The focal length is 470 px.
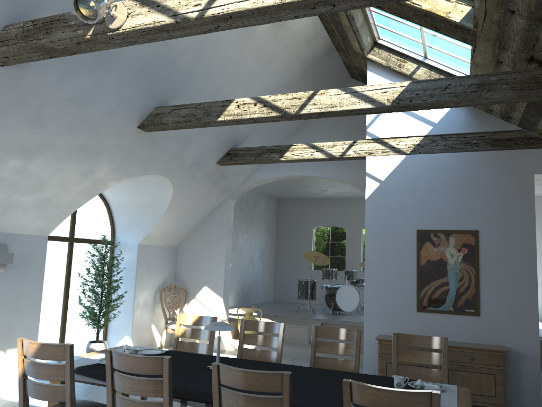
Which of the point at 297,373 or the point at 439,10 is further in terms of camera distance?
the point at 439,10

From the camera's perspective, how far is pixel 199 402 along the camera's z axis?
3079 mm

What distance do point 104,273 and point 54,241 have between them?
84 centimetres

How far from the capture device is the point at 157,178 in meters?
6.81

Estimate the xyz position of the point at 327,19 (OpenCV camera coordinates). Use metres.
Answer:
(0.73, -2.36, 6.04)

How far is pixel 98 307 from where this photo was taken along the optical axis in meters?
7.32

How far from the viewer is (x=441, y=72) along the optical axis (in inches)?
243

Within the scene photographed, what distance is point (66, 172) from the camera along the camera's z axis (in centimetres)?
537

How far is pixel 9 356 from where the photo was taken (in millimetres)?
5523

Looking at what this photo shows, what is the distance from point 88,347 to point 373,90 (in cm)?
545

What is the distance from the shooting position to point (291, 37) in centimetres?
611

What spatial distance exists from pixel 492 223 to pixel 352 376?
325 centimetres

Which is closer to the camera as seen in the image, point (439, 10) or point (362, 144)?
point (439, 10)

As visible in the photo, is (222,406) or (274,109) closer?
(222,406)

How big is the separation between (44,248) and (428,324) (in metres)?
4.98

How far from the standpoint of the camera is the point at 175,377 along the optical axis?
3.33m

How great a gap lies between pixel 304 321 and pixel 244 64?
5.28 meters

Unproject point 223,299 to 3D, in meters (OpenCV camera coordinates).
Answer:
(-0.85, 1.71, 8.41)

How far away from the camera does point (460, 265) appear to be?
5860 millimetres

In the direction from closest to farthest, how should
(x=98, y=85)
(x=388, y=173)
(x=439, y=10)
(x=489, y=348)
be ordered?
(x=439, y=10) → (x=98, y=85) → (x=489, y=348) → (x=388, y=173)

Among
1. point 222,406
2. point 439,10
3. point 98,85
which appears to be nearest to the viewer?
point 222,406

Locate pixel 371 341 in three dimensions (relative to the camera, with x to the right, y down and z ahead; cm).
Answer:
(132, 180, 613)

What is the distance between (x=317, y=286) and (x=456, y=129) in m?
7.76
